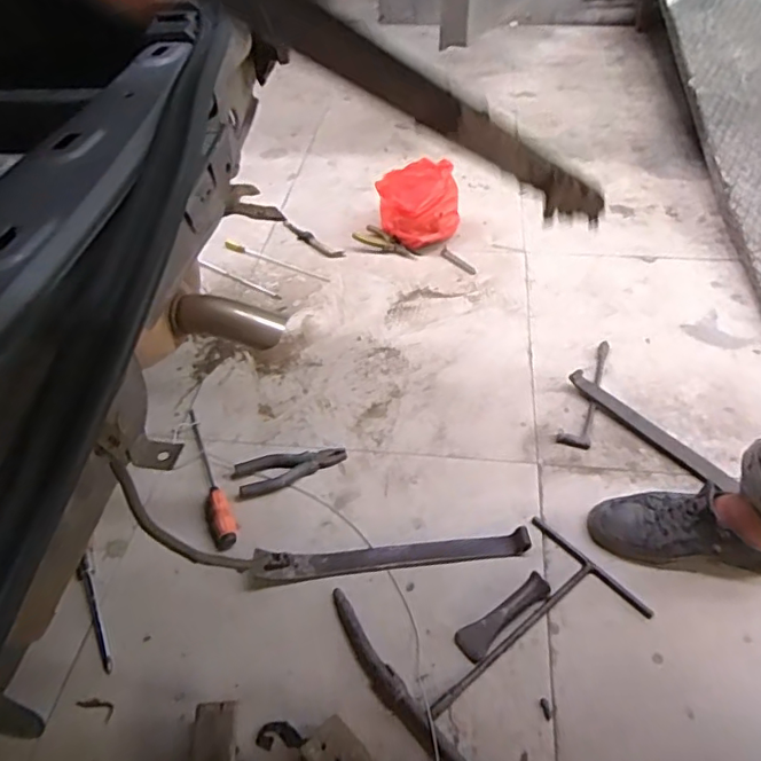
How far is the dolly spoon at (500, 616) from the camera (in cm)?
81.7
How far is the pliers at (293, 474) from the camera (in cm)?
100.4
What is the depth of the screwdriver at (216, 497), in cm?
100.1
